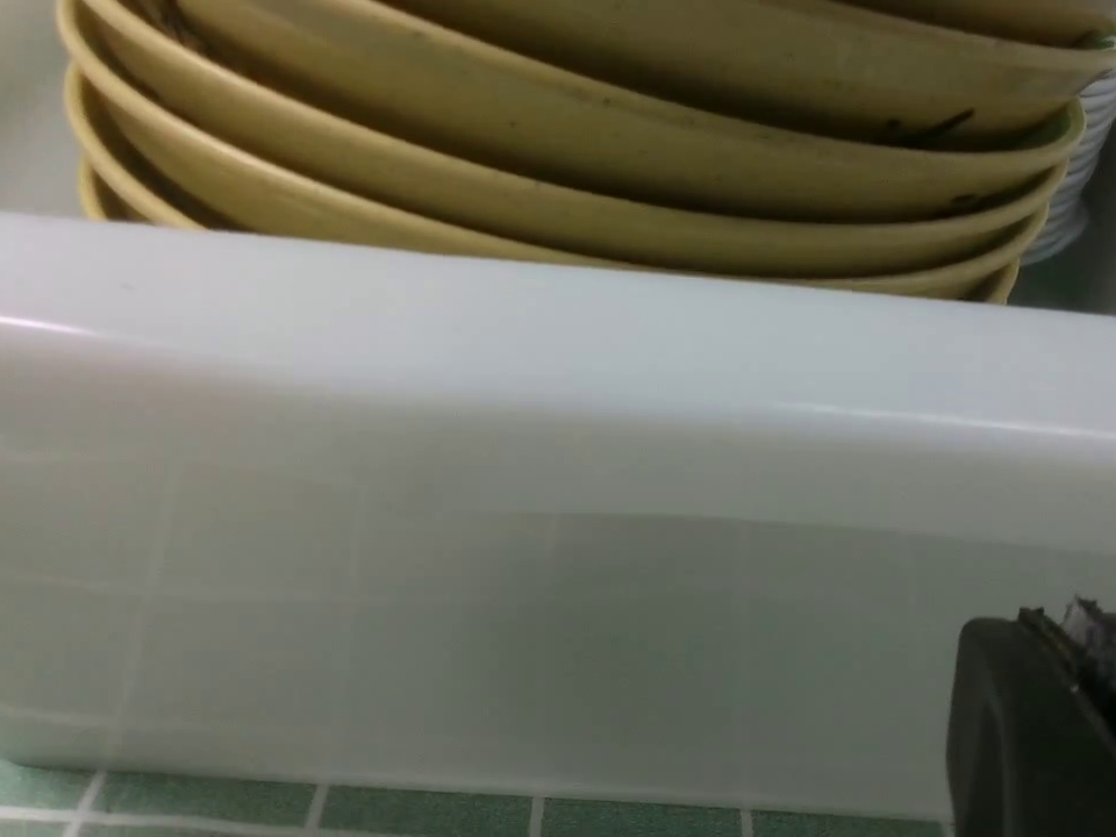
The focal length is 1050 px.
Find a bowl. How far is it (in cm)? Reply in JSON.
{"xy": [489, 106], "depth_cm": 13.8}
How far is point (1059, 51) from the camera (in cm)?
16.3
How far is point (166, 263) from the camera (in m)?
0.118
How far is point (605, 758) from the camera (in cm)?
19.6
